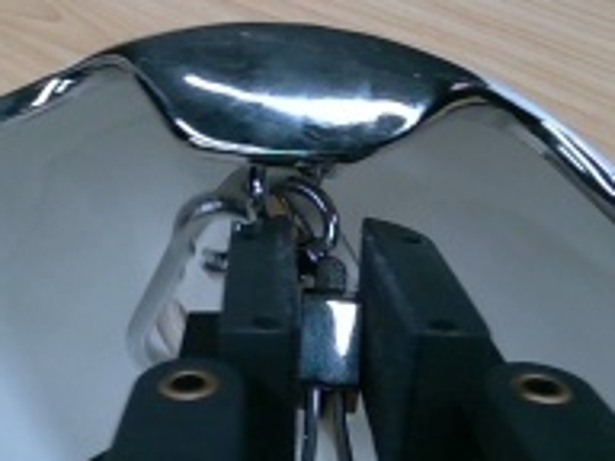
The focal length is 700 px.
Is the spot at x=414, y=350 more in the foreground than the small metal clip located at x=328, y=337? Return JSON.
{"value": true}
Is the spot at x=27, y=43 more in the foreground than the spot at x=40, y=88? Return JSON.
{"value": false}
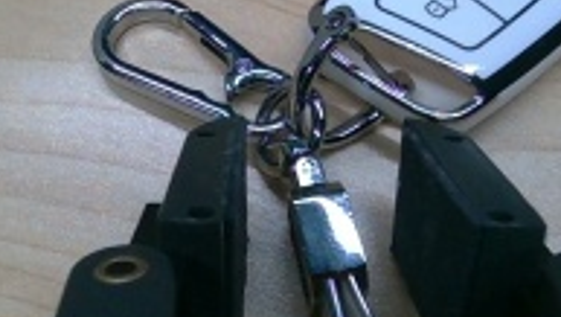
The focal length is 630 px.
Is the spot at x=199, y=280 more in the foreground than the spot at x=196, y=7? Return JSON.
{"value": true}
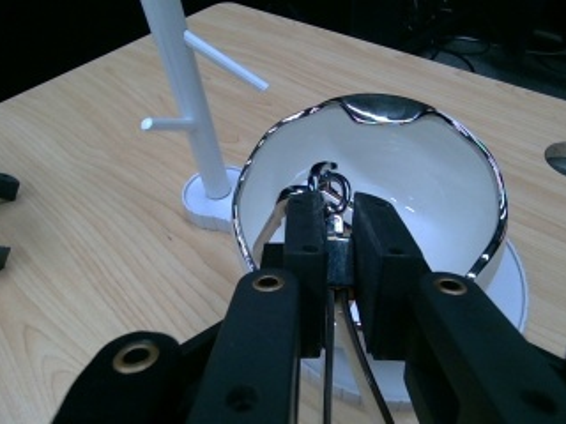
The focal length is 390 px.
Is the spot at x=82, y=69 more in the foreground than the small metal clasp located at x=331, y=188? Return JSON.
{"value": false}
